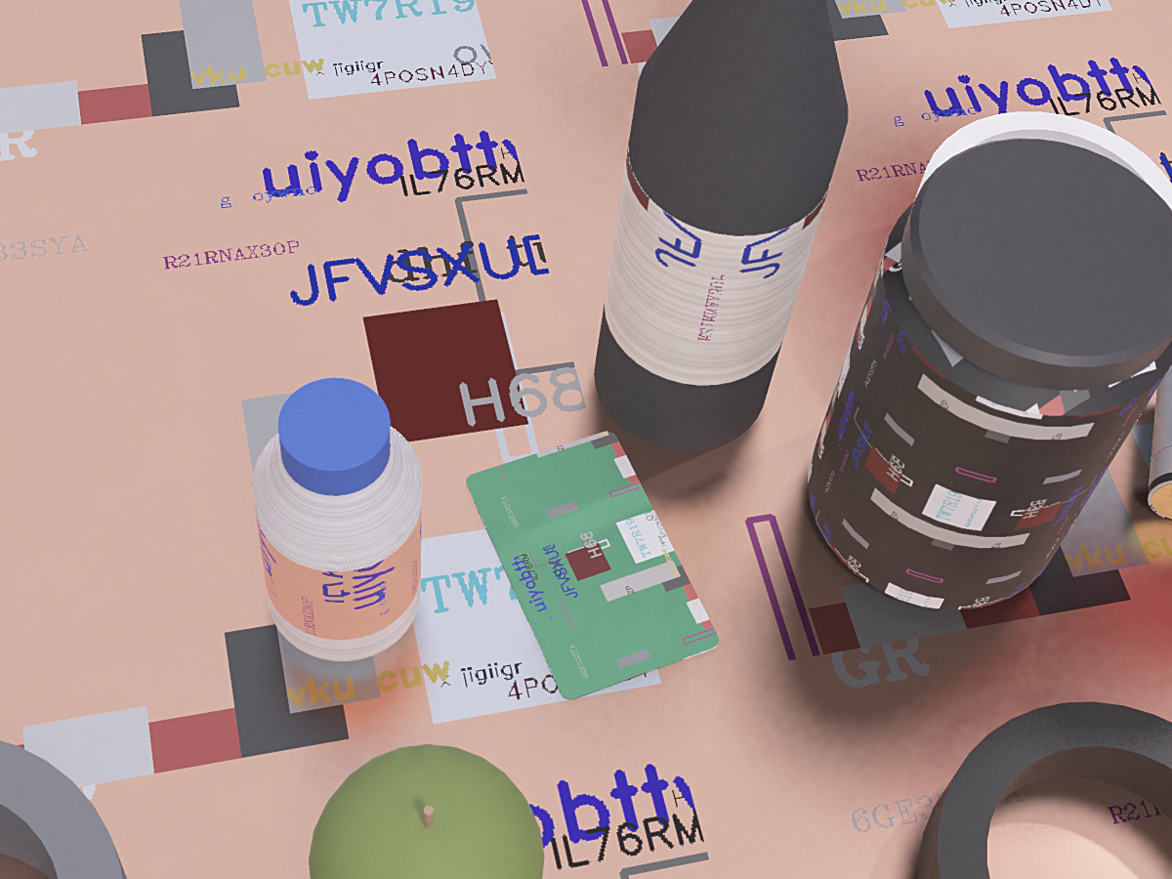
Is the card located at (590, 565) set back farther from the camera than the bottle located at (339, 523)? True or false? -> true
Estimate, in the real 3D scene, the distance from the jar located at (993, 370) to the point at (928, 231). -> about 4.2 cm
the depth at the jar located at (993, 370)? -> about 48.2 cm
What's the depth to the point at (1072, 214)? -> about 49.9 cm
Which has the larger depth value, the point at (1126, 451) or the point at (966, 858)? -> the point at (1126, 451)
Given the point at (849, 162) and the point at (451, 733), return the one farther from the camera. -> the point at (849, 162)
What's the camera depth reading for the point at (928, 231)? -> about 49.1 cm
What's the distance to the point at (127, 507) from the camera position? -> about 58.3 cm
